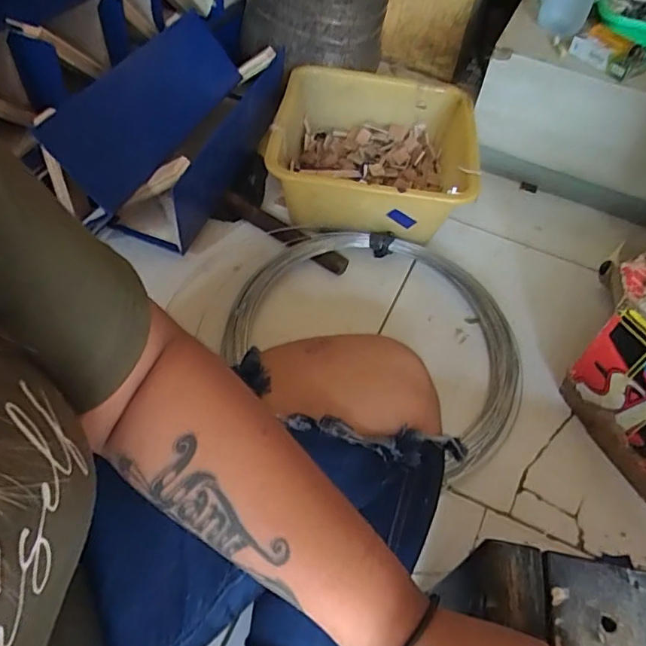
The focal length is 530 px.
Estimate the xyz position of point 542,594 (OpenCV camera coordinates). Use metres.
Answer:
(0.124, 0.153, 0.305)

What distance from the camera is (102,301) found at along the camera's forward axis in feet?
0.80

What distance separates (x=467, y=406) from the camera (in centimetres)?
58.8

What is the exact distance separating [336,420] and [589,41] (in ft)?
2.10

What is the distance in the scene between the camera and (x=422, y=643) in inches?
9.55

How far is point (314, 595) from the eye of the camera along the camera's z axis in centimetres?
25.8

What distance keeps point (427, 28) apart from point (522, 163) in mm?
353

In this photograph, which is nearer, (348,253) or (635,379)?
(635,379)

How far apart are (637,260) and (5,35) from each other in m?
0.69

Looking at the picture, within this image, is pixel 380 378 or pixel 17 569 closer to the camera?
pixel 17 569

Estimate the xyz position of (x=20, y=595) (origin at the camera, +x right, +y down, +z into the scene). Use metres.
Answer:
(-0.099, 0.089, 0.180)

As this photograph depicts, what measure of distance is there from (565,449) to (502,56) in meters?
0.52

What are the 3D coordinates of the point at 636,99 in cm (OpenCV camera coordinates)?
(41.4, -29.5, 67.8)

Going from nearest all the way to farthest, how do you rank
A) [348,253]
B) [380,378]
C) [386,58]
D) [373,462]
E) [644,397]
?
1. [373,462]
2. [380,378]
3. [644,397]
4. [348,253]
5. [386,58]

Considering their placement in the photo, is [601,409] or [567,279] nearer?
[601,409]

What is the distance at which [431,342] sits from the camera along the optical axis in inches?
26.33

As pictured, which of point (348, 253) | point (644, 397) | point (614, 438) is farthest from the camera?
point (348, 253)

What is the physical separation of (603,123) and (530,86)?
11.6cm

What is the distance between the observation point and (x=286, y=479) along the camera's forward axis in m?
0.28

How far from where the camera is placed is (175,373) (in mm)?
293

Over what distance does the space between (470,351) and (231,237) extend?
34.5cm

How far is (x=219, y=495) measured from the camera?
0.27 metres

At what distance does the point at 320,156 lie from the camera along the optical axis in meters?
0.80
